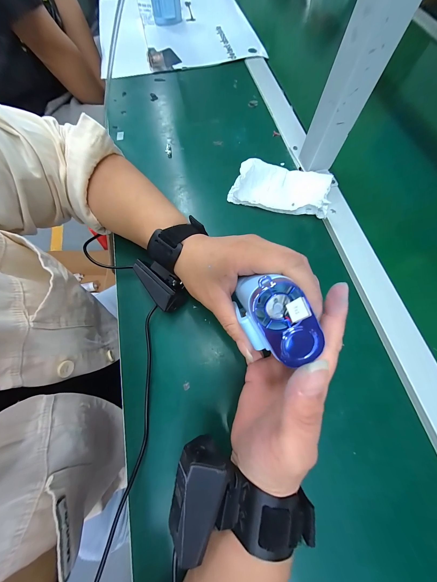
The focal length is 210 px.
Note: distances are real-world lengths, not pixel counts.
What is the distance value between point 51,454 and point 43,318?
105mm

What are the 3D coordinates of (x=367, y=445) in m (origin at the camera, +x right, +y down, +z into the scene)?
(0.147, 0.153, 0.210)

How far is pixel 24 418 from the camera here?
0.511ft

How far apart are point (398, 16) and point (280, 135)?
19.2 centimetres

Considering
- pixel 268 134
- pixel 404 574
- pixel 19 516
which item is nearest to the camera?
pixel 19 516

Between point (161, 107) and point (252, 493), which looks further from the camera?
point (161, 107)

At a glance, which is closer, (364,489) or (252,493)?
(252,493)

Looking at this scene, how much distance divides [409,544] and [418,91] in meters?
0.841

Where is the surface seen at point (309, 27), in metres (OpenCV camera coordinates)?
(0.462, -1.344, 1.069)

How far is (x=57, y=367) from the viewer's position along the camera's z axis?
19.0 cm

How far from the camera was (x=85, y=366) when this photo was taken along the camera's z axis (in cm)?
22.3

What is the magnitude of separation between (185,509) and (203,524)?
17 mm

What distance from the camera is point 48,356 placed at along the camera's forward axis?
0.185m

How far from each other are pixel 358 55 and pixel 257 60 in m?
0.369

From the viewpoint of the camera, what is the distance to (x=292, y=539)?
136 millimetres

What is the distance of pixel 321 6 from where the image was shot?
0.966 m

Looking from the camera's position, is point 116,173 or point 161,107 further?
point 161,107

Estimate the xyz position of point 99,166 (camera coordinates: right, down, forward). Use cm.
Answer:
(-13.5, -14.1, 23.7)

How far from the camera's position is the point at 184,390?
225mm

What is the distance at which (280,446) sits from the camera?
120mm

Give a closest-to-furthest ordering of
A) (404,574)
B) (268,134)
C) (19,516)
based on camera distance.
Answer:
1. (19,516)
2. (404,574)
3. (268,134)

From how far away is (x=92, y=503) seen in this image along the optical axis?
0.917ft
